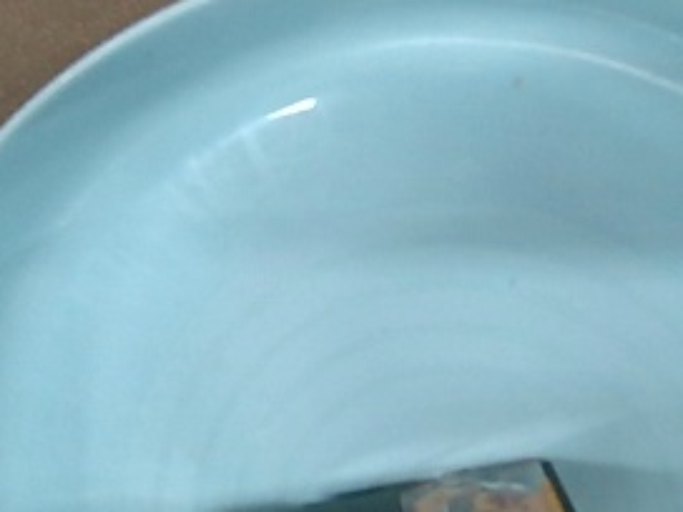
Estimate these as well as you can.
For this image, is pixel (x=350, y=473) less than 13 in away from the camera?
A: No B: Yes
B
Pixel (x=581, y=234) — depth?
A: 5.7 in B: 3.5 in
A
What's the length of the vector from pixel (x=478, y=207) to pixel (x=581, y=234)?
0.6 in.
